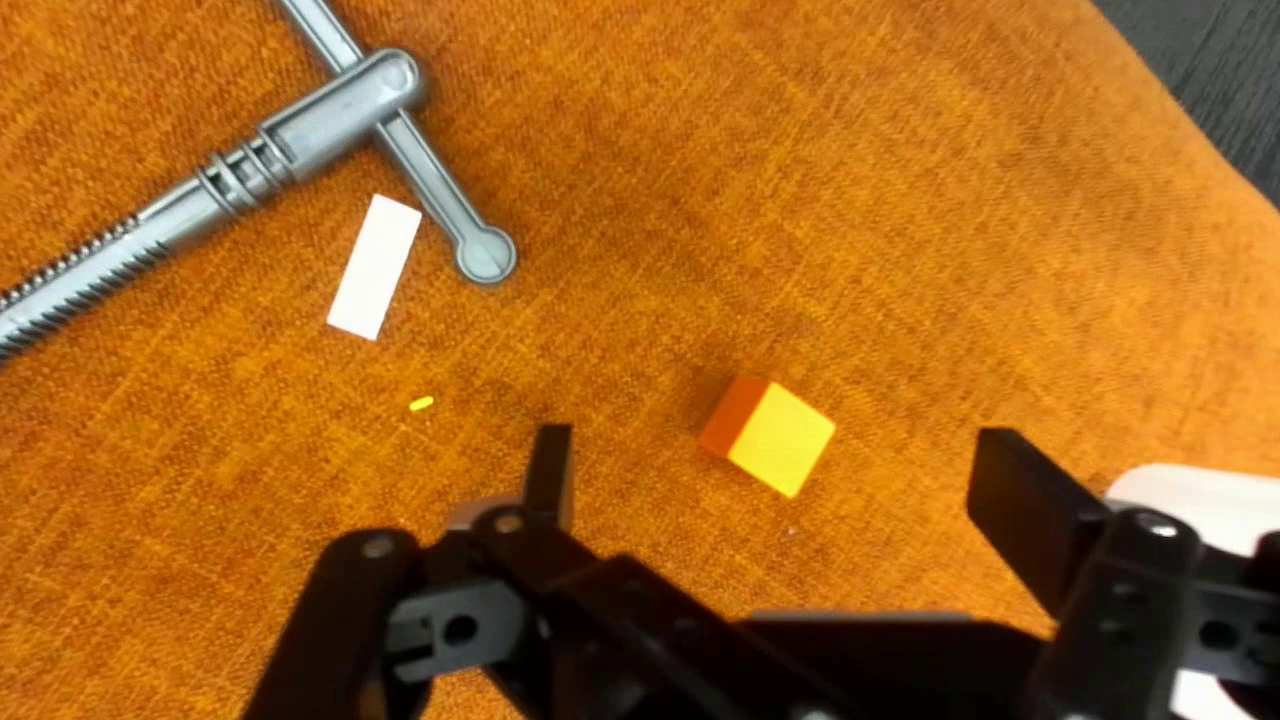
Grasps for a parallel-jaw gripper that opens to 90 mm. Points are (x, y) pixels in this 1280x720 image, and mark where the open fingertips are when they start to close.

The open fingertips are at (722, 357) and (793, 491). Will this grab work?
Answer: Yes

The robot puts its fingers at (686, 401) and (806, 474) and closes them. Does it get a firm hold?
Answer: Yes

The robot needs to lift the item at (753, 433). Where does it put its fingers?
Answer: [[718, 488], [783, 368]]

